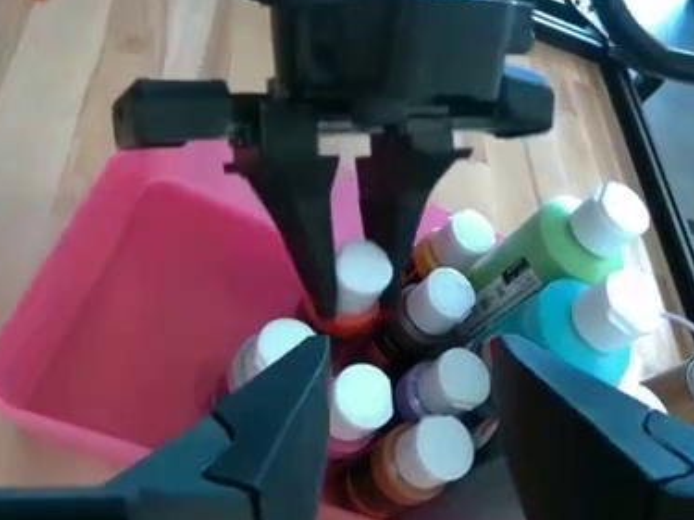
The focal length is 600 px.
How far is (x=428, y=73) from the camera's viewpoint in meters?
0.194

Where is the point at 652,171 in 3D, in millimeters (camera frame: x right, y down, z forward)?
(298, -86, 573)

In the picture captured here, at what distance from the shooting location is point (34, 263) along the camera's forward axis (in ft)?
1.046

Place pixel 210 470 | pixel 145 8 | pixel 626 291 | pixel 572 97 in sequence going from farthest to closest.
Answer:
pixel 572 97, pixel 145 8, pixel 626 291, pixel 210 470

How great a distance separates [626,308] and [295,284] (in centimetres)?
20.1

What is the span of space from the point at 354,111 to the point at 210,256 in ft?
0.538

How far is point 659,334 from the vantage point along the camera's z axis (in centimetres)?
48.0

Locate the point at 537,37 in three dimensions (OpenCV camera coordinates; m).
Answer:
(0.206, -0.239, 0.640)

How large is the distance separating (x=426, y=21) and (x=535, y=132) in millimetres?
108

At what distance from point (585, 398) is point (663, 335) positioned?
467mm

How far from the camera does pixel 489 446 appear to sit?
24.6cm

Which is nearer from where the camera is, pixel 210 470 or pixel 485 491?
pixel 210 470

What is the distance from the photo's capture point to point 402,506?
0.869 ft

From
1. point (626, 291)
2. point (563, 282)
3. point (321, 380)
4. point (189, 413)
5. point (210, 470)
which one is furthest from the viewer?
point (189, 413)

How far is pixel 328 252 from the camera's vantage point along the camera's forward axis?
0.818ft

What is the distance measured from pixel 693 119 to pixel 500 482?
2817mm

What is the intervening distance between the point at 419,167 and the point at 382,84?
0.179 ft

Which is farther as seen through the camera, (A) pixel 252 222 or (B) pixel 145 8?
(B) pixel 145 8

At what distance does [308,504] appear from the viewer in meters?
0.082

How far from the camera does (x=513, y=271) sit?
29.5 cm

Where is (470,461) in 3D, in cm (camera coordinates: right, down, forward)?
(5.1, 8.2, 24.3)

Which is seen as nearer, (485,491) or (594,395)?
(594,395)

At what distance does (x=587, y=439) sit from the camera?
0.230 feet
